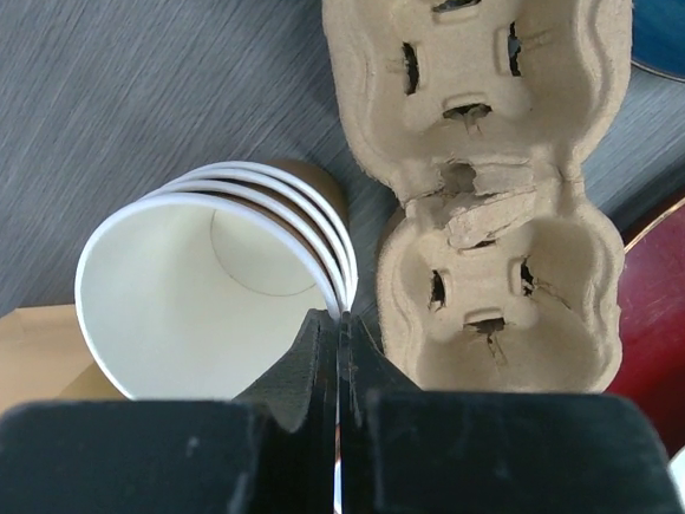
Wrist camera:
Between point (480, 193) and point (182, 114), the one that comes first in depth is point (480, 193).
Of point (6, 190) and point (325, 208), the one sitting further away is point (6, 190).
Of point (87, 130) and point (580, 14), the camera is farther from point (87, 130).
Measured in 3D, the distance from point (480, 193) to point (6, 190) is 28.4 cm.
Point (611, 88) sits 16.3 cm from the camera.
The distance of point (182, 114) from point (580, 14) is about 19.6 cm.
